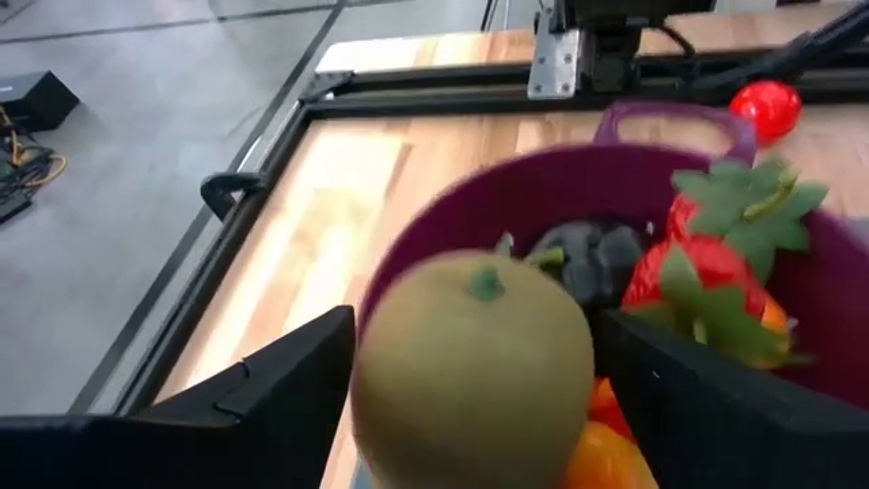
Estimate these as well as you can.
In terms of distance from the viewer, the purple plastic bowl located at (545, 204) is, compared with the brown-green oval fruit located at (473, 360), farther.
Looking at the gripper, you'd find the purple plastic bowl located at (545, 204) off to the right in this shot.
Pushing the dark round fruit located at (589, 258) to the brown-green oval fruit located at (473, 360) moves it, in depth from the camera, closer
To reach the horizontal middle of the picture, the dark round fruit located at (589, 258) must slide left.
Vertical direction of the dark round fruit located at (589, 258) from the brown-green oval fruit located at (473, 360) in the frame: up
